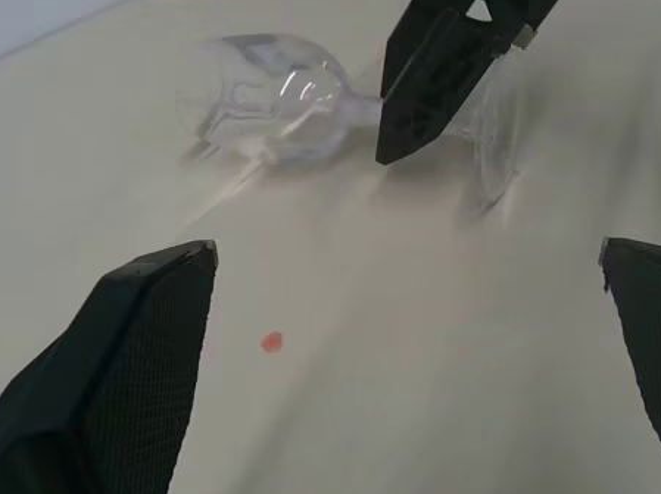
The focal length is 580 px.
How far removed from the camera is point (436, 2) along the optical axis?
9.17 inches

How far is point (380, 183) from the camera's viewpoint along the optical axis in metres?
0.302

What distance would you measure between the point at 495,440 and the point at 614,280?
105mm

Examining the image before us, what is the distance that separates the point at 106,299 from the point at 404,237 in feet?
0.662

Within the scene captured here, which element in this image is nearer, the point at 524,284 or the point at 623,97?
the point at 524,284

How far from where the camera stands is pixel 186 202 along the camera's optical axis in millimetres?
326

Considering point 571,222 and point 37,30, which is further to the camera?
point 37,30

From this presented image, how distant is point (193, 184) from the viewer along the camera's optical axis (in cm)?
33.9

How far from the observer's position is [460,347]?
0.216 m

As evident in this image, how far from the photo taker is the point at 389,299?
24.1 cm

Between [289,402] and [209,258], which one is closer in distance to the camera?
[209,258]

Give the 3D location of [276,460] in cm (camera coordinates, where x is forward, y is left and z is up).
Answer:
(19.8, 1.8, -7.1)

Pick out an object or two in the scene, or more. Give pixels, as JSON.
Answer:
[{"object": "wine glass", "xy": [278, 106]}]

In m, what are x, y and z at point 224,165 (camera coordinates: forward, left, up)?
(0.348, 0.063, 0.049)

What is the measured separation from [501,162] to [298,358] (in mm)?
150

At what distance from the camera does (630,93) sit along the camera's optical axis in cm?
32.6

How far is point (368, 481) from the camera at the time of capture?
0.186 metres
